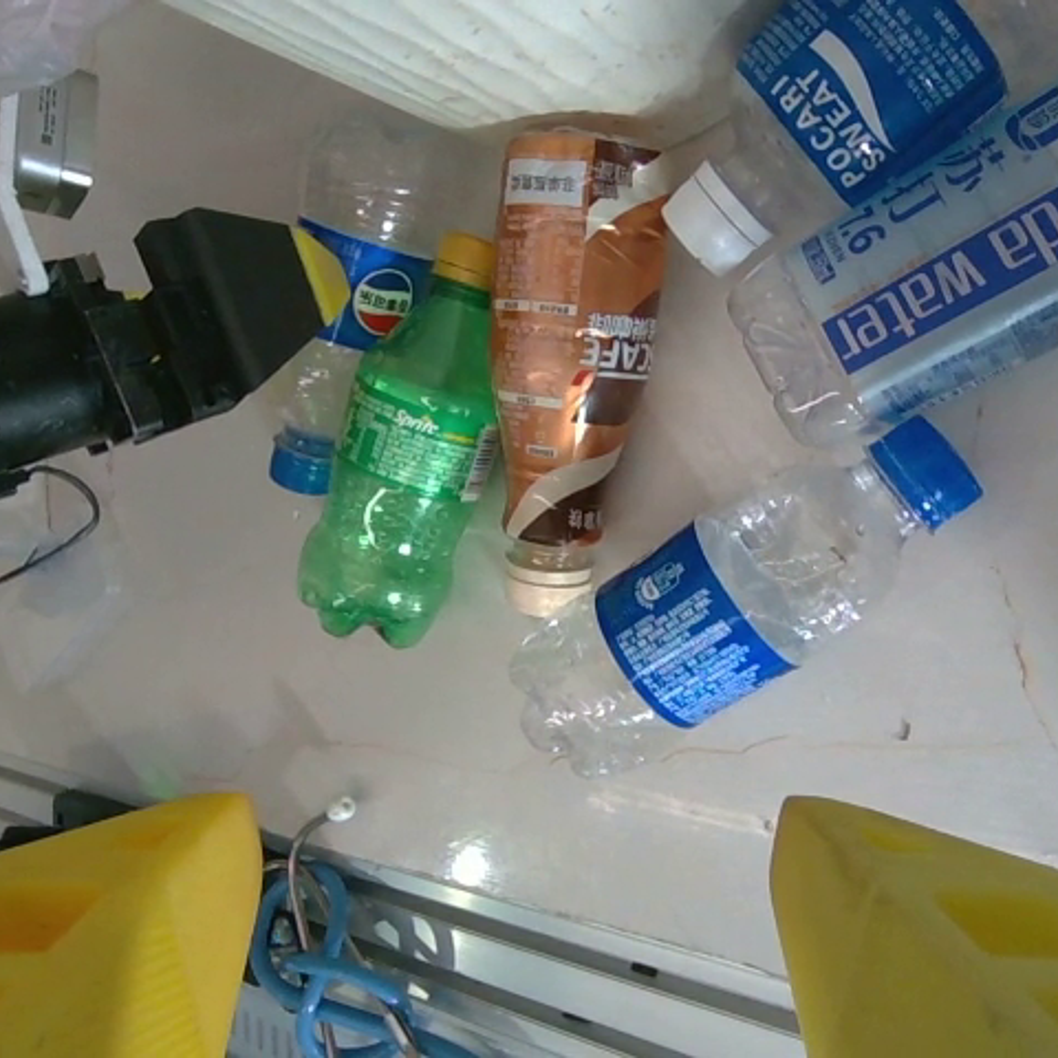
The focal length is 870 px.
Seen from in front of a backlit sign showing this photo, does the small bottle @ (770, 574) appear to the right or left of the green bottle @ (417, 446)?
right
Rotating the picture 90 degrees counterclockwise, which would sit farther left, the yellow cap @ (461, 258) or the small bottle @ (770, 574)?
the yellow cap
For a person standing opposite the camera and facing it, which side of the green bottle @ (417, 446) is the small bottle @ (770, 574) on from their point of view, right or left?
left
